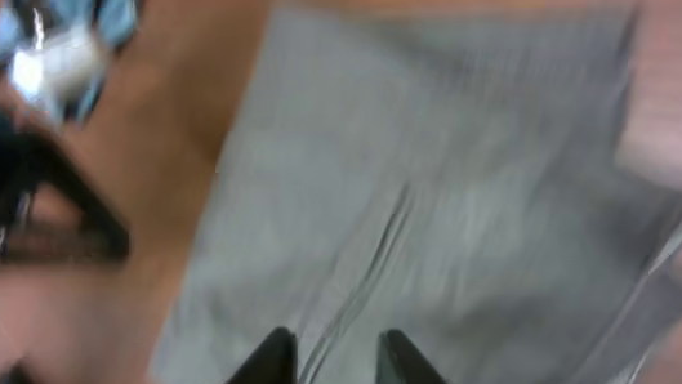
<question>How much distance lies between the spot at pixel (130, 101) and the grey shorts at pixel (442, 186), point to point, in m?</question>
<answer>Looks like 0.333 m.</answer>
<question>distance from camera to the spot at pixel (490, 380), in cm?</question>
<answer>It's 21.2 cm away.</answer>
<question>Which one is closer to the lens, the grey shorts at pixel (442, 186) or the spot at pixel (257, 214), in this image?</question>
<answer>The grey shorts at pixel (442, 186) is the nearer one.</answer>
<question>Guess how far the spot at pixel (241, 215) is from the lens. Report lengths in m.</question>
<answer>About 0.316 m from the camera.</answer>
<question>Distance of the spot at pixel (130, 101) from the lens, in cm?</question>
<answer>Close to 41.5 cm.</answer>
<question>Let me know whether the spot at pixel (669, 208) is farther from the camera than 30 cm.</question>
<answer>No</answer>
